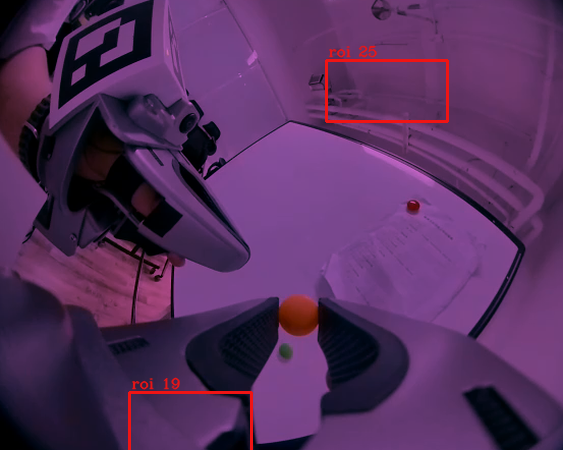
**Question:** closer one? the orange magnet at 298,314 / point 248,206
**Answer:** orange magnet at 298,314

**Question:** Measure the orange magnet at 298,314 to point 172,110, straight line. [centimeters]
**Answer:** 18.5

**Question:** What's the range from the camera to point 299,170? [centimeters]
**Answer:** 52.2

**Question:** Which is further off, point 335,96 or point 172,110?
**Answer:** point 335,96

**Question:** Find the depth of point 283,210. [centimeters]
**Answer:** 44.5

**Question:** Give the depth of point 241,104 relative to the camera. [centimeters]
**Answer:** 214.6

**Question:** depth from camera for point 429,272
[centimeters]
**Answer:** 19.9

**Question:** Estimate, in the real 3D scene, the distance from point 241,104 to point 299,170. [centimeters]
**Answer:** 252.6

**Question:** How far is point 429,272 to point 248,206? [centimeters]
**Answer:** 53.3

